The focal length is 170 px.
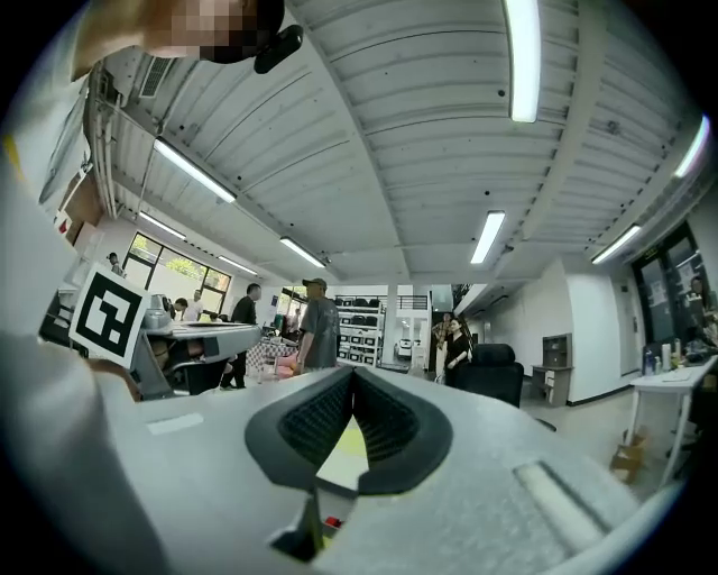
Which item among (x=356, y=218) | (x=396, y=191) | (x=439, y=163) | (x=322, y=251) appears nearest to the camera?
(x=439, y=163)

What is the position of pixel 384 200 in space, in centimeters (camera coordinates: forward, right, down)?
(181.0, 32.5, -95.2)

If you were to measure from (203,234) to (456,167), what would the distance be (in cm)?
467.9

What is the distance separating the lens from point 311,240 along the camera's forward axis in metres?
3.256

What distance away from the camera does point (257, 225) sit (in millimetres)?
2795

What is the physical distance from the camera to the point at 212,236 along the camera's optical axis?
313.4 centimetres

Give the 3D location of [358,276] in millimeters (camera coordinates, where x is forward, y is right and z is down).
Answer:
(4603, 71, -189)

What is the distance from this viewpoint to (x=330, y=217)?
252.7 centimetres

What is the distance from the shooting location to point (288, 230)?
2.982 m

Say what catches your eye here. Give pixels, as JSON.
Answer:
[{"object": "cloth", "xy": [347, 440]}]

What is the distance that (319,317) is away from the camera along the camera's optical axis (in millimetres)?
1468

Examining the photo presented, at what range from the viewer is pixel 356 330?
12.262ft

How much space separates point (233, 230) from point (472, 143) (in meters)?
4.094

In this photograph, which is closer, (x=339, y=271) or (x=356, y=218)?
(x=356, y=218)

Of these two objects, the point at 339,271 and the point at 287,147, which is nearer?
the point at 287,147

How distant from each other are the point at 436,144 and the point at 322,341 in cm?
212.0

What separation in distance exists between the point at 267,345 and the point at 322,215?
253.6 cm

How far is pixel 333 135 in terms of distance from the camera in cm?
131.7
